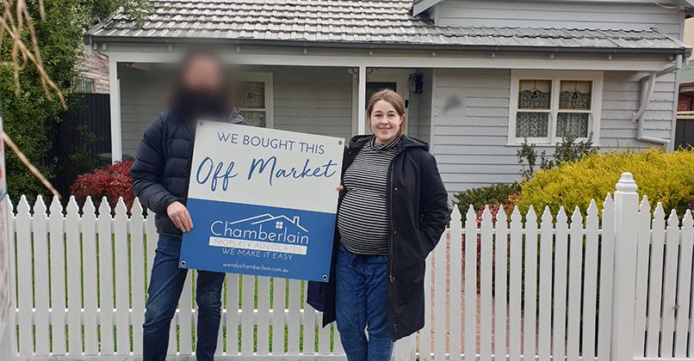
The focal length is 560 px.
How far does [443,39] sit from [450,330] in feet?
21.0

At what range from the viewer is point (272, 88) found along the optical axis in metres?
10.9

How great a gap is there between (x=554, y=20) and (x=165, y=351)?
9493 mm

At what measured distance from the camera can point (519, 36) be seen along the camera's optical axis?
31.1ft

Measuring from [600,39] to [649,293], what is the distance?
696 centimetres

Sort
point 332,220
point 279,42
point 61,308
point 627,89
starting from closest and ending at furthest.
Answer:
1. point 332,220
2. point 61,308
3. point 279,42
4. point 627,89

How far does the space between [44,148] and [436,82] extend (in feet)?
21.8

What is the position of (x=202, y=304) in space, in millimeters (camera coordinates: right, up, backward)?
(-862, -744, -3326)

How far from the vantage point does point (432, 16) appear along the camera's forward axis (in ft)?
33.6

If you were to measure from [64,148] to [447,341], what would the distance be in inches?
326

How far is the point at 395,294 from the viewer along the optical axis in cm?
283

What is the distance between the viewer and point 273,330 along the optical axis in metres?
3.79

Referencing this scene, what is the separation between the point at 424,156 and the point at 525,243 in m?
1.25

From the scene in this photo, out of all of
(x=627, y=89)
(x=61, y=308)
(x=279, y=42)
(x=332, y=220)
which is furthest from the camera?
(x=627, y=89)

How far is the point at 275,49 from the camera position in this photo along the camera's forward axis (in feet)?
28.8

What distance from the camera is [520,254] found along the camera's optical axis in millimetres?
3703

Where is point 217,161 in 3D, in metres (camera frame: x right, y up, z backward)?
(-0.73, 0.11, -3.14)

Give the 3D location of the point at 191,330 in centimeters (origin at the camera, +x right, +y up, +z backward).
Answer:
(-106, -102, -379)

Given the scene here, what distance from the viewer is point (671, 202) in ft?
14.2

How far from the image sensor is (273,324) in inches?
150

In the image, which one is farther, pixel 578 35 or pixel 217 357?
pixel 578 35

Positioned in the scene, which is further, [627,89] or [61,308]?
[627,89]
